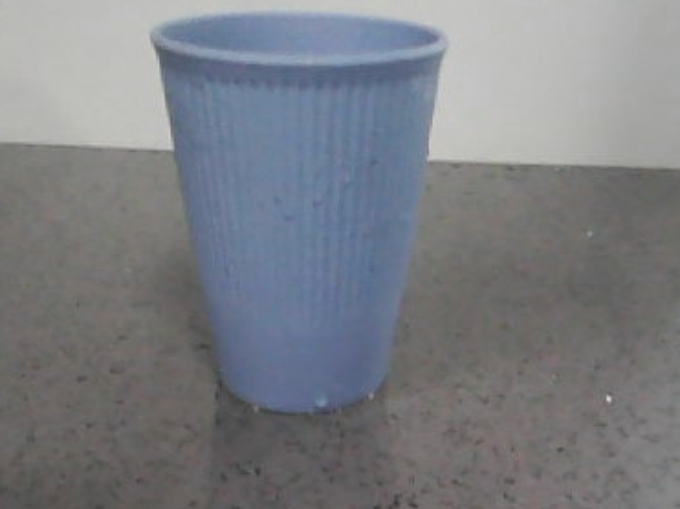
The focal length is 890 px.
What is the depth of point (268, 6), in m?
0.514
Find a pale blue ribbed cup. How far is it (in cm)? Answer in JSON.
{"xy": [303, 209], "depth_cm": 23.9}
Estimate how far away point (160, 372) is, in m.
0.302
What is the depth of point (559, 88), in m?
0.524
